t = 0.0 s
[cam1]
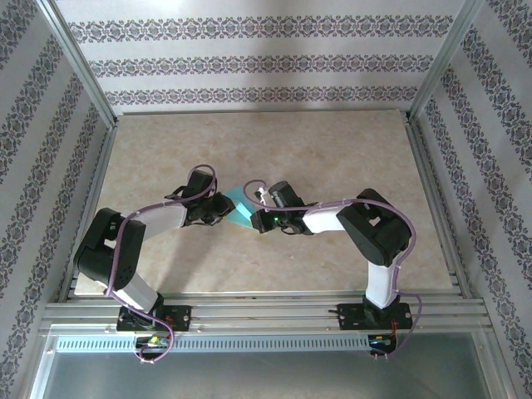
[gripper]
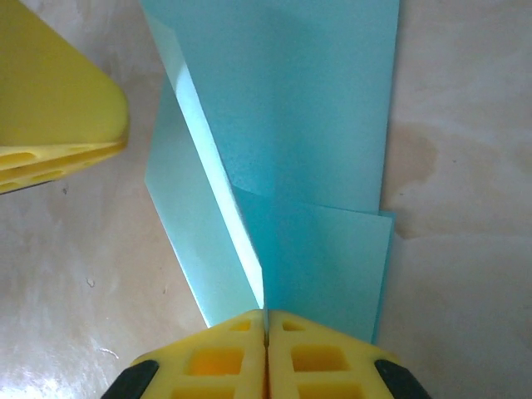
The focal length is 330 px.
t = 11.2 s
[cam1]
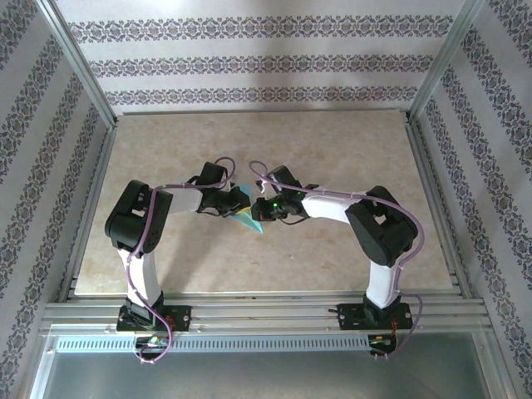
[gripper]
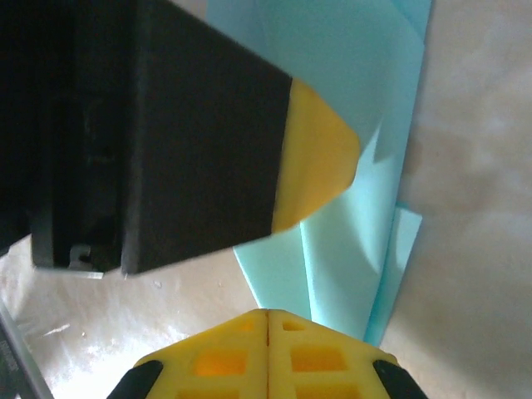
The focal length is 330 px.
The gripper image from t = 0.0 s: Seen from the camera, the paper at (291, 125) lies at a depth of 11 cm.
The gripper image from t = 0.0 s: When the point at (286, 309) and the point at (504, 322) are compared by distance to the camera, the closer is the point at (504, 322).
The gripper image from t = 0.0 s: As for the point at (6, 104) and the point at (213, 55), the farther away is the point at (213, 55).
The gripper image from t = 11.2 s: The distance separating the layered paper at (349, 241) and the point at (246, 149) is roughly 6 cm.
